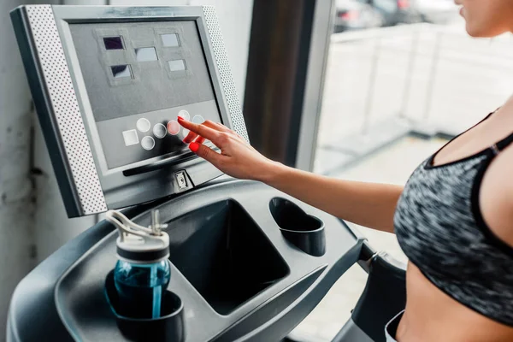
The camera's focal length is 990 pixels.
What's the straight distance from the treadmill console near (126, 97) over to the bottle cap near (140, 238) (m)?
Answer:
0.29 m.
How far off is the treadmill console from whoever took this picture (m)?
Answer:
1.66 m.
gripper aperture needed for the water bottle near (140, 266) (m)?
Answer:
0.08 m.
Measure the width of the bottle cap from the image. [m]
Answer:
0.09 m.
